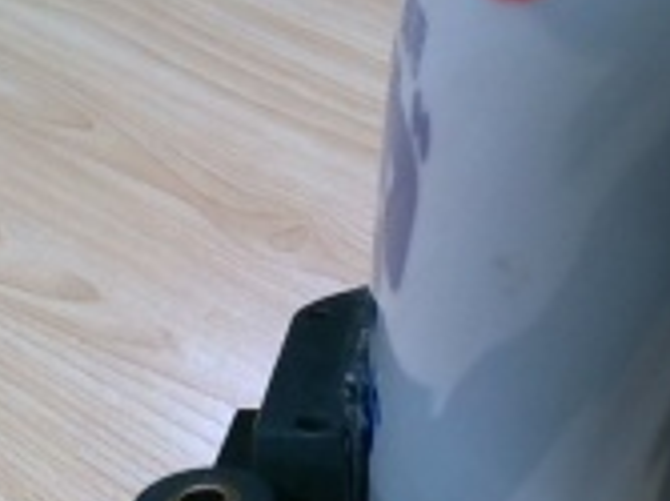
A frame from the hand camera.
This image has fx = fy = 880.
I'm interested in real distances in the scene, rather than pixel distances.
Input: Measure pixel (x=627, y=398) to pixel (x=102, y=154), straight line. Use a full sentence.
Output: distance from pixel (x=627, y=398) to pixel (x=102, y=154) is roughly 32.5 cm
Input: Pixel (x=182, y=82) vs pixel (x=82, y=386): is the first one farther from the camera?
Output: yep
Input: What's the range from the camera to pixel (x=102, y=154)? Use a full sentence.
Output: Pixel (x=102, y=154) is at a depth of 35.5 cm.
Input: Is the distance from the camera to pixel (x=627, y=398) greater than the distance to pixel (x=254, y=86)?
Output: nope
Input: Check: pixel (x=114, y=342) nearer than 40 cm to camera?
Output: yep
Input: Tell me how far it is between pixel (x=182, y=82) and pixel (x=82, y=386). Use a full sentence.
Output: The distance separating pixel (x=182, y=82) and pixel (x=82, y=386) is roughly 15.6 cm.
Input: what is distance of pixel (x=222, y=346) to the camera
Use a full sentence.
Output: From where the picture was taken, pixel (x=222, y=346) is about 28.6 cm away.
